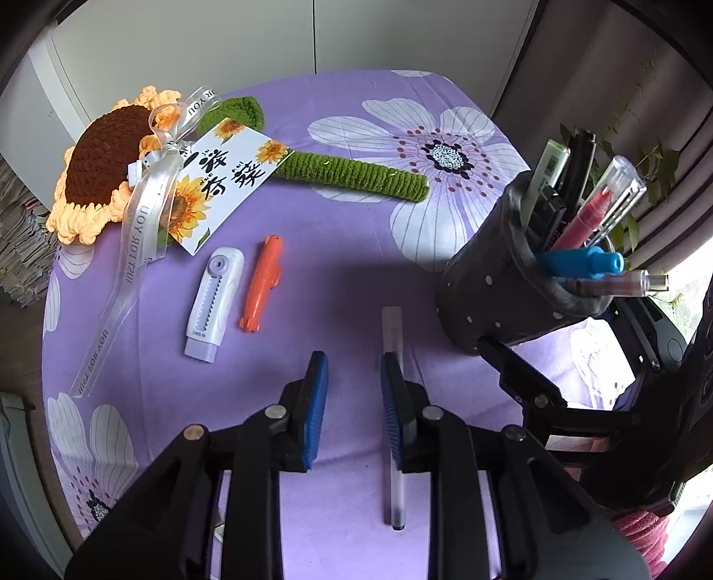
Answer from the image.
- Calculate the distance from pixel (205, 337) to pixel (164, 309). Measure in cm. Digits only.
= 5.4
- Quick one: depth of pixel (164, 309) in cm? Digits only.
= 16.5
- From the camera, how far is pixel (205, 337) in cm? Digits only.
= 14.7
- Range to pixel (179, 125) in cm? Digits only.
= 17.4
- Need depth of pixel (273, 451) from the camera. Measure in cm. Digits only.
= 6.3
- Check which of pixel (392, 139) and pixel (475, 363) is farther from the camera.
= pixel (392, 139)
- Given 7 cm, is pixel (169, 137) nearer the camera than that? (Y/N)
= N
